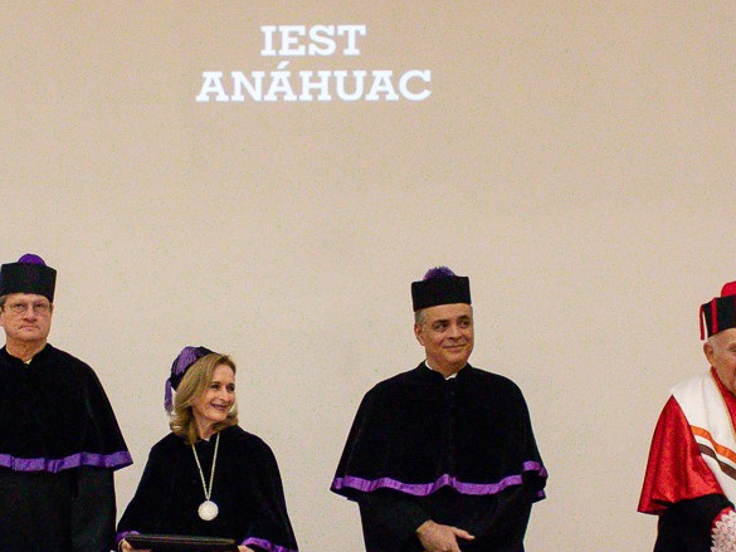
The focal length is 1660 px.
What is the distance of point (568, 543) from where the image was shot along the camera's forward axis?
18.9 ft

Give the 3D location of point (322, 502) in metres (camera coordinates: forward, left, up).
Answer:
(5.78, 0.16, -0.79)

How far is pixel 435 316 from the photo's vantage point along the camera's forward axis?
15.9ft

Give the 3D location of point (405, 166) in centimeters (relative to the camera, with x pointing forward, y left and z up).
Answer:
(583, -13, 38)

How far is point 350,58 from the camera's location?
588 centimetres

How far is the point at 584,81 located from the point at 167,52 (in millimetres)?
1463

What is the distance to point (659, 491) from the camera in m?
4.50

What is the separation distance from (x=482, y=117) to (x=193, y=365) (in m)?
1.70

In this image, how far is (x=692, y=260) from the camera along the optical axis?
5796 millimetres

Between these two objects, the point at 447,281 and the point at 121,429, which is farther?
the point at 121,429

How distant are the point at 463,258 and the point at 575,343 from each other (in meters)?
0.49

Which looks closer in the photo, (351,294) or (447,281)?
(447,281)

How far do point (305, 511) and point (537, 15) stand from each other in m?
1.91

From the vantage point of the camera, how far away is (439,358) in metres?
4.89

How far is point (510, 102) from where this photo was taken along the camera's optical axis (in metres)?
5.84

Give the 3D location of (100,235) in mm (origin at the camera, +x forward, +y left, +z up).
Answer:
(5880, 950, 142)

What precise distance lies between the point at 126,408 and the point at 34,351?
3.09 ft

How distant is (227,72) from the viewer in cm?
590

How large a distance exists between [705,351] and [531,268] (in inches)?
39.8

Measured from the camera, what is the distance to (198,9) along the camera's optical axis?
5910 millimetres

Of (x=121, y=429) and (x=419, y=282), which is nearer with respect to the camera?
(x=419, y=282)
